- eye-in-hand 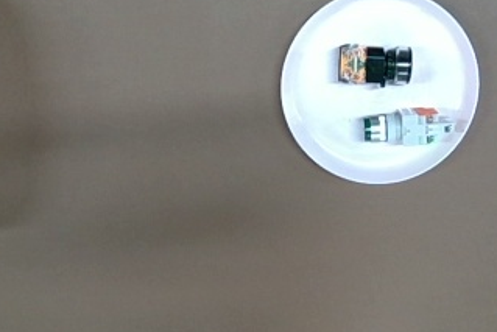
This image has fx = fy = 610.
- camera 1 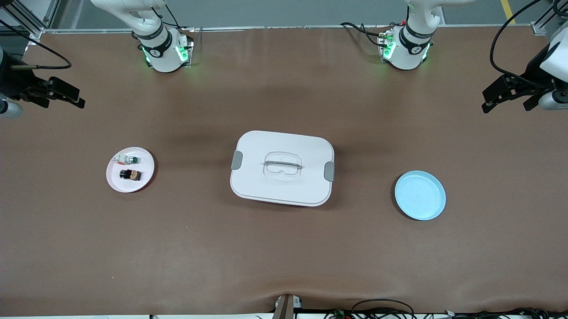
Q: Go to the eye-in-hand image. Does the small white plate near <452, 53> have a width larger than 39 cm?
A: nope
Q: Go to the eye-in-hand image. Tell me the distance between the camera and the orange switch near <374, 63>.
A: Looks like 54.6 cm.
